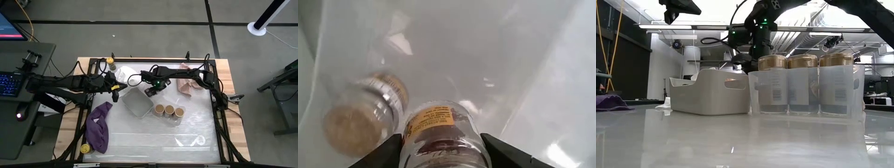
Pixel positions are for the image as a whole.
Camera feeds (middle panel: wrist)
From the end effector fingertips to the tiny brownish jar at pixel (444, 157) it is 3.6 cm.
